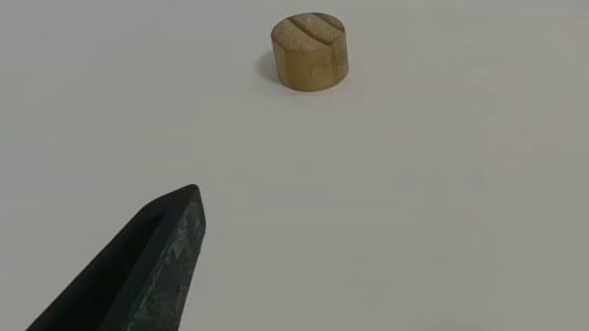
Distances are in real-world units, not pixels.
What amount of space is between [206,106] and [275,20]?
0.072 m

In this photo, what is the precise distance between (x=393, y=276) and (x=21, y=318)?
11.8cm

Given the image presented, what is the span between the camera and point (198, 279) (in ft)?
0.746

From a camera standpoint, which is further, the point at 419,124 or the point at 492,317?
the point at 419,124

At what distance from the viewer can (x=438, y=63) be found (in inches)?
11.95

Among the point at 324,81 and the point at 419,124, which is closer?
the point at 419,124

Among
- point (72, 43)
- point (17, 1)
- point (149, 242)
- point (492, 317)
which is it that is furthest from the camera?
point (17, 1)

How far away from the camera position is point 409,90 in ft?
0.955

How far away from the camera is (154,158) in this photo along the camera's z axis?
0.279 metres

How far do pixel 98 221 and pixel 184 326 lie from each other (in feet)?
0.204

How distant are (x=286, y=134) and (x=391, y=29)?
89 millimetres

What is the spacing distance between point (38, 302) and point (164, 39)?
15.8 centimetres

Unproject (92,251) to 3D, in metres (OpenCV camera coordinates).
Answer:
(-0.068, 0.030, 0.244)

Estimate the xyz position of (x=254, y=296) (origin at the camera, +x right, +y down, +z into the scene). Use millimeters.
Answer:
(-12, 42, 219)

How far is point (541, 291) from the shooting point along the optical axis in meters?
0.202

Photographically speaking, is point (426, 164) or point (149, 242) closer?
point (149, 242)

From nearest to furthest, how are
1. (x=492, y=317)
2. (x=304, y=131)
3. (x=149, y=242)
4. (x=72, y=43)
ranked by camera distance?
(x=149, y=242) < (x=492, y=317) < (x=304, y=131) < (x=72, y=43)

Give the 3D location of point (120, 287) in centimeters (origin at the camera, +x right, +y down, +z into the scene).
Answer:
(-2.4, 1.7, 9.9)

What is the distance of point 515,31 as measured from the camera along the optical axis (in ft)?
1.034

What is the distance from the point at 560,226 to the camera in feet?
0.723

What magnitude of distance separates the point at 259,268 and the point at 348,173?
0.053 m

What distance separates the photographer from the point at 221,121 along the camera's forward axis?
11.51 inches

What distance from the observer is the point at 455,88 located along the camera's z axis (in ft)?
0.945
